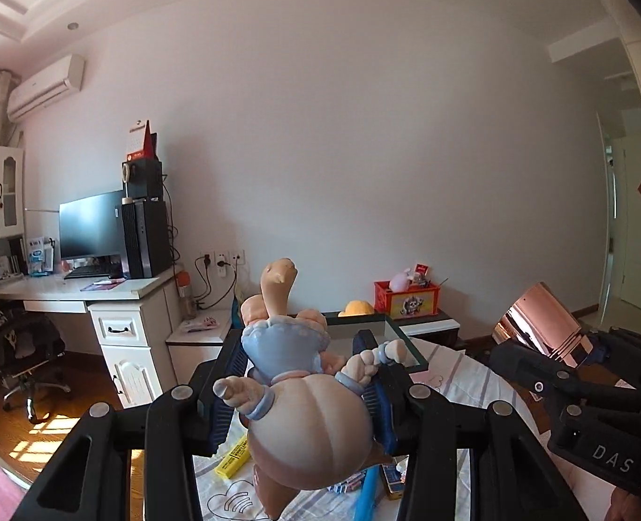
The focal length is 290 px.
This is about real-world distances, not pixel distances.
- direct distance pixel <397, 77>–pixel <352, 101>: 0.366 m
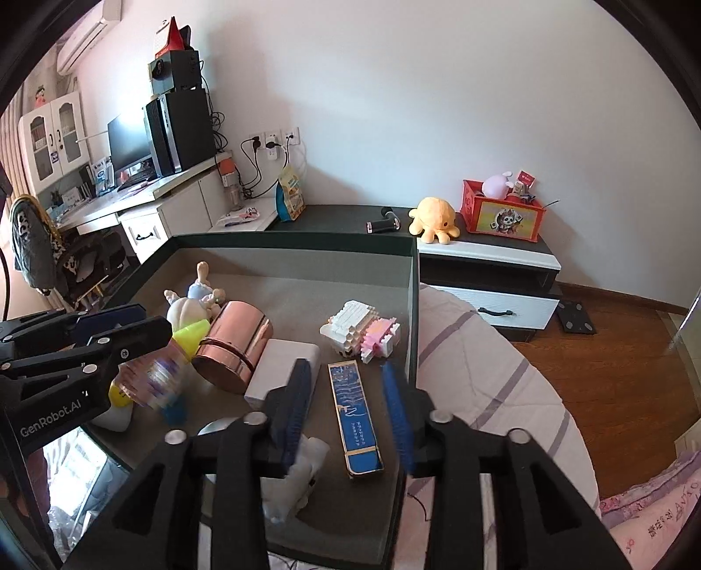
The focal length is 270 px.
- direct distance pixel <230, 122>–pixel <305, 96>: 0.396 m
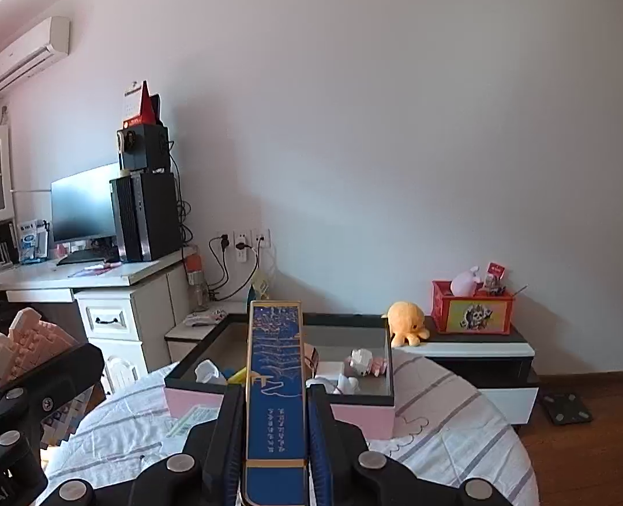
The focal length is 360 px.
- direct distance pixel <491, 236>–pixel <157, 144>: 1.508 m
